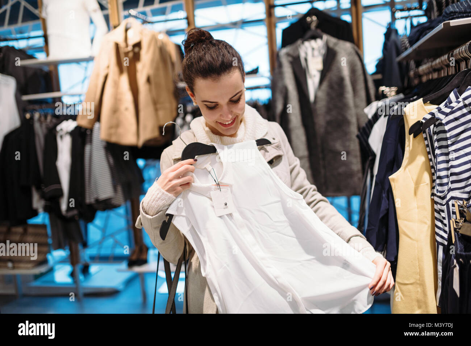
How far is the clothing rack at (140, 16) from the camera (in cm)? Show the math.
Edge pixels: (128, 10), (153, 22)
Real span ≈ 20.6 cm
Span in the image = √((153 - 128)² + (22 - 10)²) = 28 px
Focal length ≈ 320 px
Distance from the camera = focal length × real span / span in the image = 320 × 20.6 / 28 = 235.4 cm
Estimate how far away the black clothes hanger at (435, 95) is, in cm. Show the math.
Edge pixels: (462, 70), (409, 134)
Real span ≈ 36.9 cm
Span in the image = √((462 - 409)² + (134 - 70)²) = 83 px
Distance from the camera = focal length × real span / span in the image = 320 × 36.9 / 83 = 142.3 cm
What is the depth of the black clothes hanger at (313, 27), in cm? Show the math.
Edge pixels: (308, 12), (308, 39)
Real span ≈ 18.5 cm
Span in the image = 39 - 12 = 27 px
Distance from the camera = focal length × real span / span in the image = 320 × 18.5 / 27 = 219.3 cm
